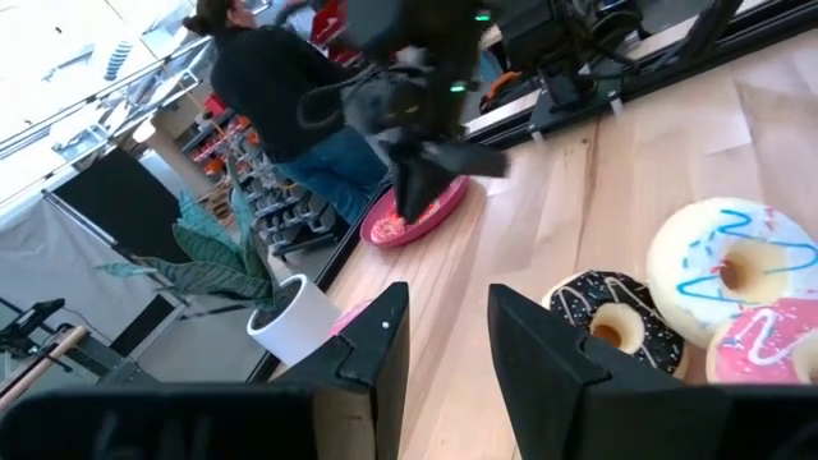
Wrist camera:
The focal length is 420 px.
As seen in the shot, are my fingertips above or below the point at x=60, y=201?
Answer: In the shot, the fingertips are below the point at x=60, y=201.
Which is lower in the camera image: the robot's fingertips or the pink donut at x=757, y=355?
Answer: The pink donut at x=757, y=355 is lower in the camera image.
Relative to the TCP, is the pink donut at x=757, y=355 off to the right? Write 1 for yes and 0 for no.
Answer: 1
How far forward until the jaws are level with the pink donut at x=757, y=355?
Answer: Something like 4.6 centimeters.
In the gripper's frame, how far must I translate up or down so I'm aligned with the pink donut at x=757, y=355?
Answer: You'd move 5.0 centimeters down.
